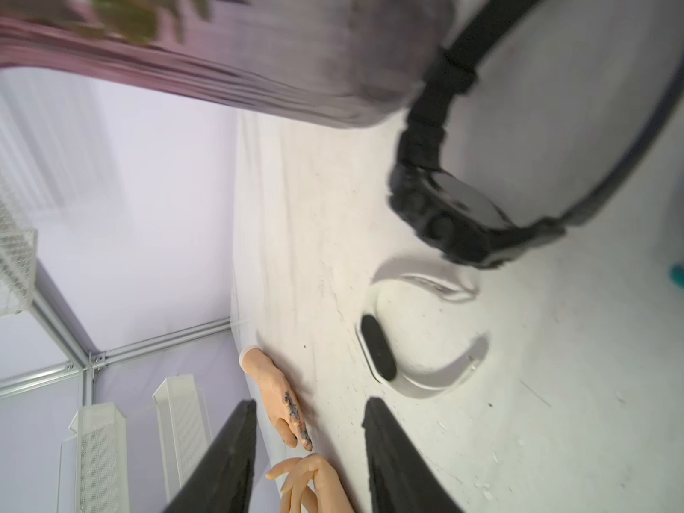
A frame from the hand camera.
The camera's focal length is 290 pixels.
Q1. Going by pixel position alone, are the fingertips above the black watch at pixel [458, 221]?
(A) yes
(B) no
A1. B

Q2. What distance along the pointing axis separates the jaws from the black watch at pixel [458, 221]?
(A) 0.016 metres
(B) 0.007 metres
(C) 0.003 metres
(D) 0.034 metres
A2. D

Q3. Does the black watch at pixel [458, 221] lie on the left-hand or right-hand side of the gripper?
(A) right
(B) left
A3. A

